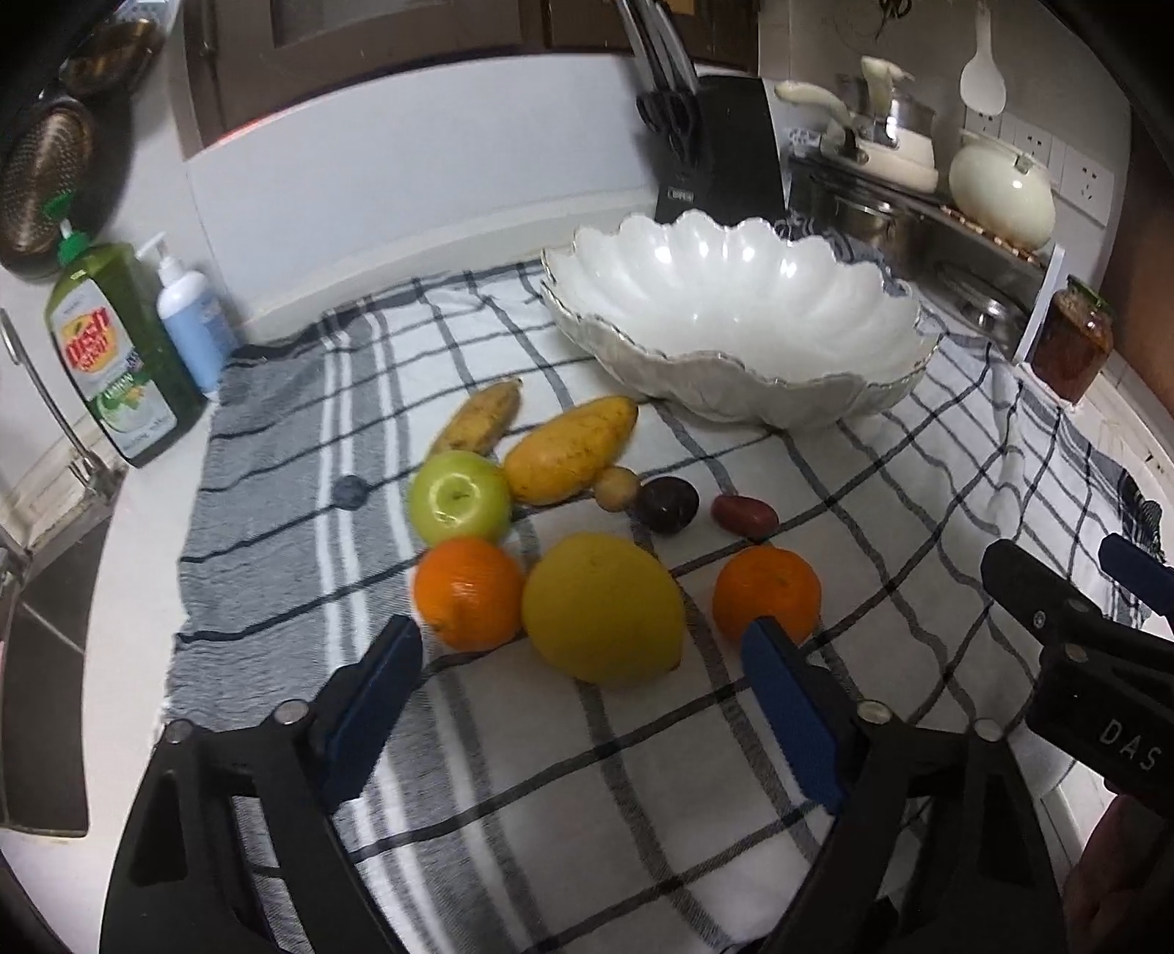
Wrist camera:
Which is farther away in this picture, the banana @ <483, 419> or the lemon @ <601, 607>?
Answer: Comparing the lemon @ <601, 607> and the banana @ <483, 419>, the more distant object is the banana.
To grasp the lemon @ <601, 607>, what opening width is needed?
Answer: The estimated width of the lemon @ <601, 607> is 6cm.
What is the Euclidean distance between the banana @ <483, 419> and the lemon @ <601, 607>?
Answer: Straight-line distance, the banana @ <483, 419> to the lemon @ <601, 607>: 14cm.
